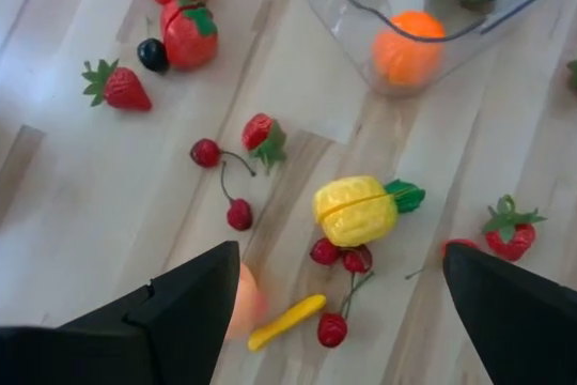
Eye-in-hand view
gripper to the yellow fruit @ [358, 211]: go left or go right?
right
How far is the yellow fruit @ [358, 211] in front of your fingers, counting only the direction they point, in millimetres? Number only.
114
